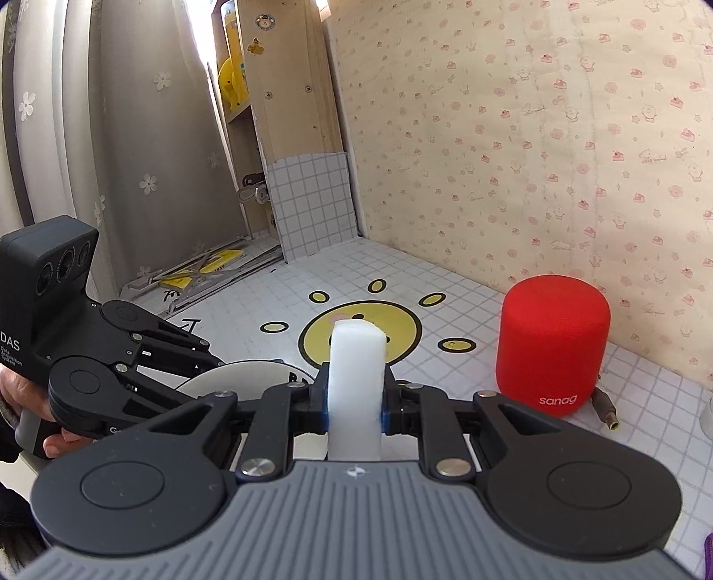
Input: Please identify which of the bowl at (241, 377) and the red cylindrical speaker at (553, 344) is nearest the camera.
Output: red cylindrical speaker
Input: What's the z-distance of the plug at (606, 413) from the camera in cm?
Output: 16.1
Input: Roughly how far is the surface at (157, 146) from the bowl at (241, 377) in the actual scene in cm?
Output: 51.9
